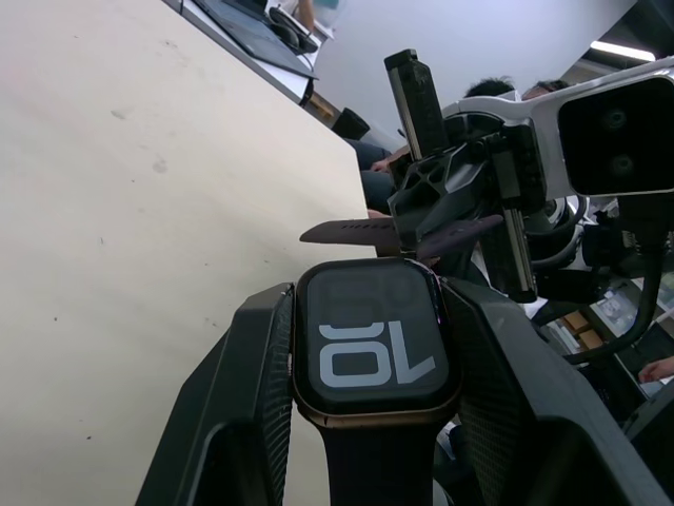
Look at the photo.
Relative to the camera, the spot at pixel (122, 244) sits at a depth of 20.1 centimetres.
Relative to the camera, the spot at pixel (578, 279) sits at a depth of 29.3 centimetres.
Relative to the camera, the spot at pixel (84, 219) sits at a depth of 19.6 centimetres.
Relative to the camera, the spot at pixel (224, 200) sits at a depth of 29.5 centimetres.
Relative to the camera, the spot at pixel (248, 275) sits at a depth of 25.1 centimetres.
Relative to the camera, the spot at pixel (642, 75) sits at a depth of 13.4 centimetres.
